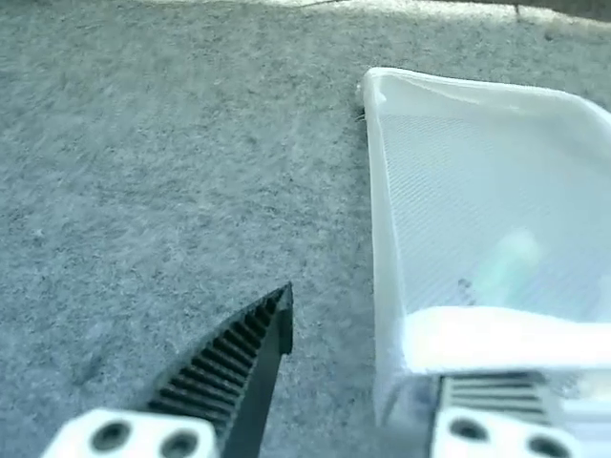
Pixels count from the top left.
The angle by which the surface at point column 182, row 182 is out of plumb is 90°.
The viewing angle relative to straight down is 31°.
